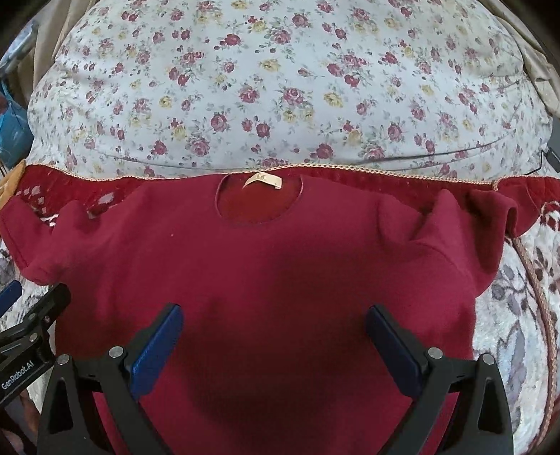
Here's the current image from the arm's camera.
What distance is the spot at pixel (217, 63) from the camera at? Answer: 0.258 m
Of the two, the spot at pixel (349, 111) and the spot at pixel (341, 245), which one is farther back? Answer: The spot at pixel (349, 111)
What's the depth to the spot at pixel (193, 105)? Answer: 0.282 m
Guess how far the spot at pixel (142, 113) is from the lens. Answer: 0.287 m
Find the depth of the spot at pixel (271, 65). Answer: 0.260 m
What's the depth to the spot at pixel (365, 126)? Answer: 0.280 m
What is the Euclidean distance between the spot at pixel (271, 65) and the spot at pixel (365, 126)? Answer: 0.164 m
